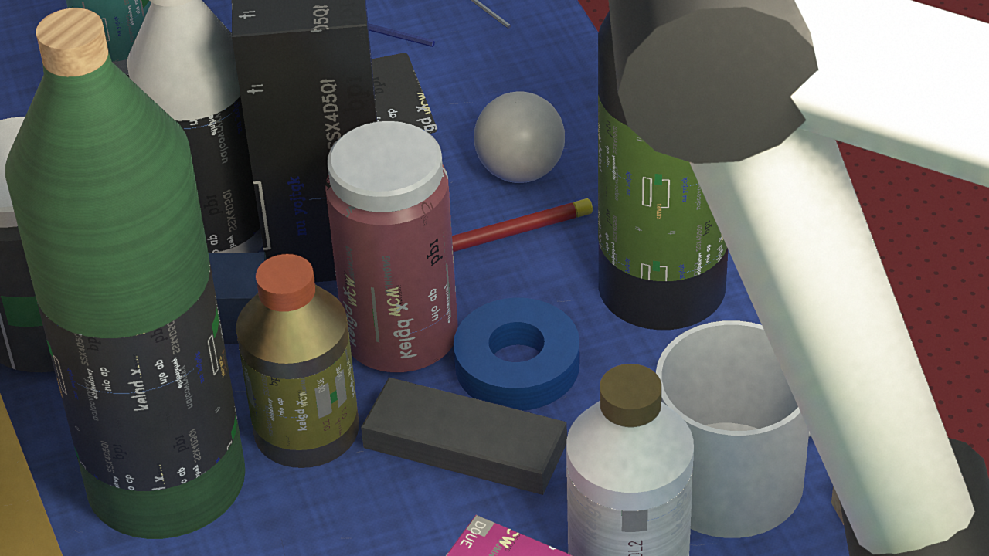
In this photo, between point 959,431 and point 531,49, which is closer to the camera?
point 531,49

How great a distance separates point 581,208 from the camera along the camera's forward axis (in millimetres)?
1331

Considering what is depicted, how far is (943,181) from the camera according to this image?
2434 mm

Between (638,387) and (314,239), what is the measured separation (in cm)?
30.1

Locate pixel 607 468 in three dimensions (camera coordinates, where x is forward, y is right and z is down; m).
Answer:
(1.054, 0.055, 0.093)

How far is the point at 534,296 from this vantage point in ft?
4.230

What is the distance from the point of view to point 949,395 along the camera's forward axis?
2202 millimetres

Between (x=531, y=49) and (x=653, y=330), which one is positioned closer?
(x=653, y=330)

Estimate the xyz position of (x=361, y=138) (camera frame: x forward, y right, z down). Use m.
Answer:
(1.181, -0.073, -0.076)

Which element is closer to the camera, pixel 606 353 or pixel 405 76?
pixel 606 353

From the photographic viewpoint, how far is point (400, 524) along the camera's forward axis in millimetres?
1168

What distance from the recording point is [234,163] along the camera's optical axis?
49.90 inches

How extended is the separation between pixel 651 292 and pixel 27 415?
363mm

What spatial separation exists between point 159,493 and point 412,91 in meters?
0.392

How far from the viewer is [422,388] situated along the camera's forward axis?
1.211 meters

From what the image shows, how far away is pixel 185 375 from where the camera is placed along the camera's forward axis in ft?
3.589

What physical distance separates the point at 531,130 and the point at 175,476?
1.081 ft

